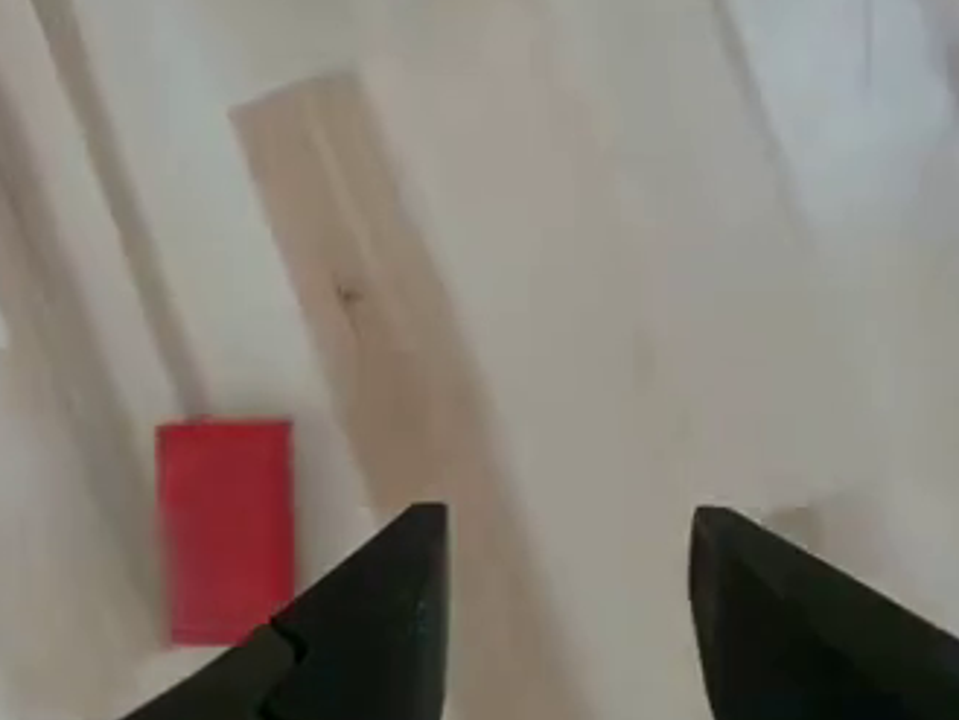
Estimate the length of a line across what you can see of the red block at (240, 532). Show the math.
True span ≈ 3.4 cm
Endpoints: (166, 534), (294, 531)
Apparent span = √((294 - 166)² + (534 - 531)²) = 128 px
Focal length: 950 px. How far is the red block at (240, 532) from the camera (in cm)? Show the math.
Depth = focal length × true span / apparent span = 950 × 3.4 / 128 = 25.2 cm
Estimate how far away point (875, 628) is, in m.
0.074
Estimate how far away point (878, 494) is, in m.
0.243
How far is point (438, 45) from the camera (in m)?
0.249
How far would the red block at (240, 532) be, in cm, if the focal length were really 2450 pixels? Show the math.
Depth = focal length × true span / apparent span = 2450 × 3.4 / 128 = 65.1 cm
